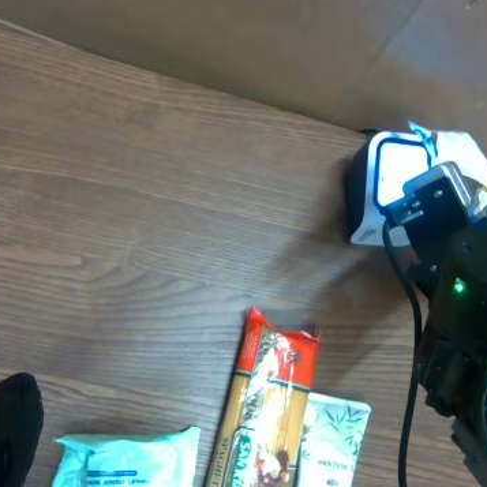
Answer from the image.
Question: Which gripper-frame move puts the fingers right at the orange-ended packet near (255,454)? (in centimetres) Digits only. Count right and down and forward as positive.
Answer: -1.3, +30.2, +22.4

